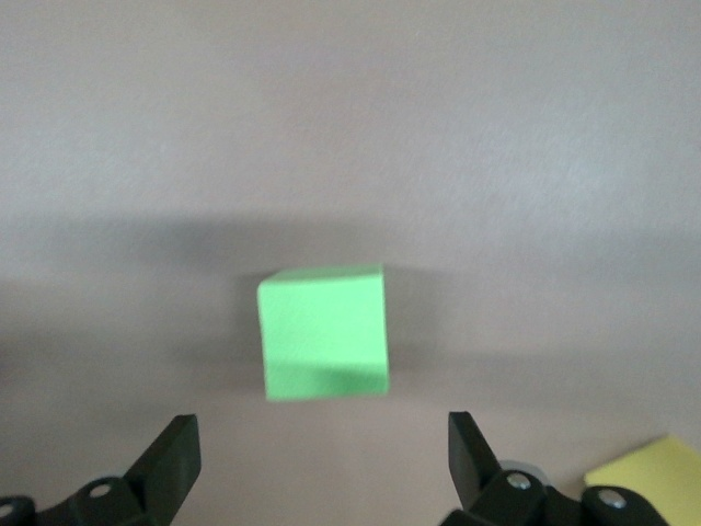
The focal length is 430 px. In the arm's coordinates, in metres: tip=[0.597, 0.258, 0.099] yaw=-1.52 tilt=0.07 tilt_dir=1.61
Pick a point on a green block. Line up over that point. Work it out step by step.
Green block: pixel (322, 315)
Going straight down, the gripper lands at: (335, 380)
Offset right in the image ≈ -0.005 m
Offset up in the image ≈ 0.032 m
Image right, in the arm's axes = (cos(yaw), sin(yaw)) = (cos(-1.52), sin(-1.52)) = (0.051, -0.999)
Image up, in the arm's axes = (-sin(yaw), cos(yaw)) = (0.999, 0.051)
Move = offset right * image right + offset up * image up = -0.005 * (0.051, -0.999) + 0.032 * (0.999, 0.051) = (0.032, 0.007) m
Target = tip + move = (0.597, 0.258) + (0.032, 0.007) = (0.629, 0.265) m
Length of the move = sqrt(0.032^2 + 0.007^2) = 0.033 m
Lined up to begin with (within 0.02 m)? 0.033 >= 0.02, so no
